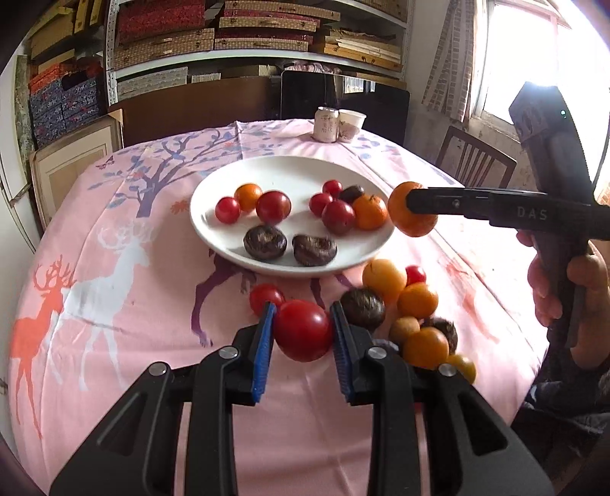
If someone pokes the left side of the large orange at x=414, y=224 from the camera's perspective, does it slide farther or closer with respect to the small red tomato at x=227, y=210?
Farther.
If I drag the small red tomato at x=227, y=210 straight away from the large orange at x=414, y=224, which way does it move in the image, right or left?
Left.
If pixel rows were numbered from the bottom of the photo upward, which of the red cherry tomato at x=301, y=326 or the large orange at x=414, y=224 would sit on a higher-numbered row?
The large orange.
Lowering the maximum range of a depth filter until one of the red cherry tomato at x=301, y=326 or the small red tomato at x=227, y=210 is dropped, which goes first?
The small red tomato.
